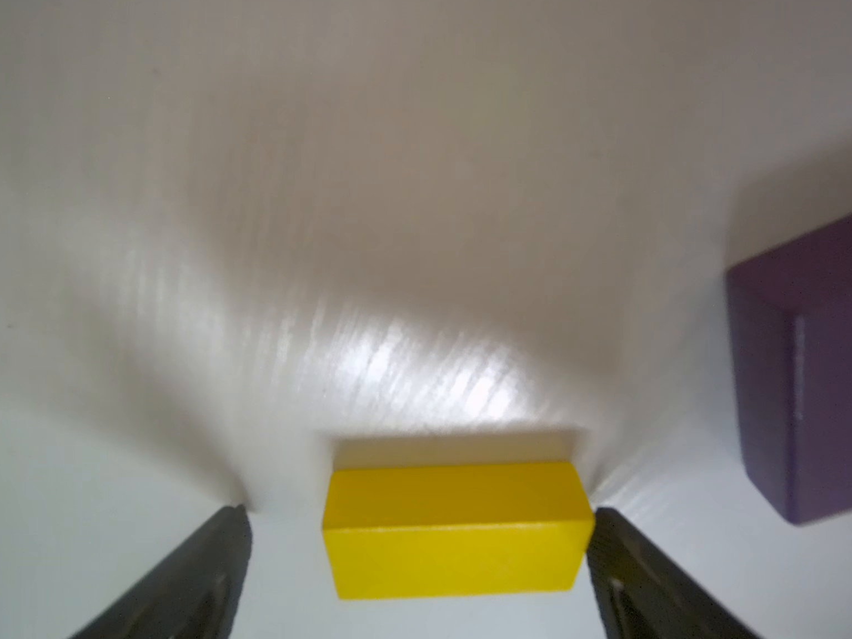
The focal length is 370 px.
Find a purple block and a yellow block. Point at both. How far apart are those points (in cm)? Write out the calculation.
Purple block: at (840, 304), depth ≈ 5.7 cm
Yellow block: at (451, 529), depth ≈ 8.0 cm
Gap across the image ≈ 7.3 cm
Depth gap = 8.0 - 5.7 = 2.3 cm
Total distance = √(gap across the image² + depth gap²) = √(7.3² + 2.3²) = 7.7 cm
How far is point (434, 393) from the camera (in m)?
0.08
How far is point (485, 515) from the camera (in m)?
0.08
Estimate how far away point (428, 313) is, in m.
0.07
